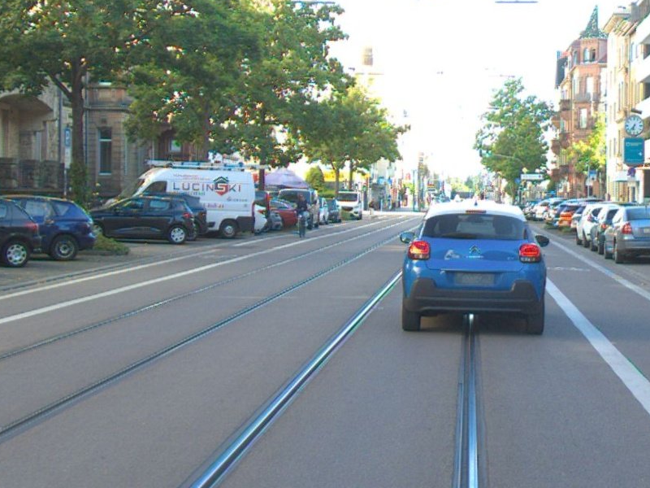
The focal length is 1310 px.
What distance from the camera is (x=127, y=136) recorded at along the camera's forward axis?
61.4 metres

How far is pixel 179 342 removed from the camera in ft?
47.6

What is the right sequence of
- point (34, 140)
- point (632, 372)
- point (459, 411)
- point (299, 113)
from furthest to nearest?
point (299, 113)
point (34, 140)
point (632, 372)
point (459, 411)

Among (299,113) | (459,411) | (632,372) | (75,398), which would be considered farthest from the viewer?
(299,113)

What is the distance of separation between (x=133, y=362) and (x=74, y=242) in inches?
803

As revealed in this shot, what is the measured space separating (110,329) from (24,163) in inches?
1479

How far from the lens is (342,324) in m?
16.1

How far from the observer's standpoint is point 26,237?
3006 cm

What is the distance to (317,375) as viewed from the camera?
11.8m

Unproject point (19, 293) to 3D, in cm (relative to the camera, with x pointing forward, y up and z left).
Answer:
(2382, -80, 523)

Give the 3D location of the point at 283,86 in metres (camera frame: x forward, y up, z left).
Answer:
(53.98, 6.09, 1.68)

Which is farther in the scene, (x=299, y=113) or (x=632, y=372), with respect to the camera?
(x=299, y=113)

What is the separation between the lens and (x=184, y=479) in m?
7.41

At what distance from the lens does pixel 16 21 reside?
34169mm

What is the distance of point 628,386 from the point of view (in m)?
11.2

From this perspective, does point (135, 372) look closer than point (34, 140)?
Yes

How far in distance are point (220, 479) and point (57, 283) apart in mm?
19267

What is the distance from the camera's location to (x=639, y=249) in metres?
33.4

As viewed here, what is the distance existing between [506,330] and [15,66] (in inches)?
997

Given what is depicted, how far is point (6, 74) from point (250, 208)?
56.4 ft

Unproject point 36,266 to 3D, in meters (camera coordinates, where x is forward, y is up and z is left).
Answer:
(30.56, -0.45, 6.36)

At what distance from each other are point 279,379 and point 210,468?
377cm
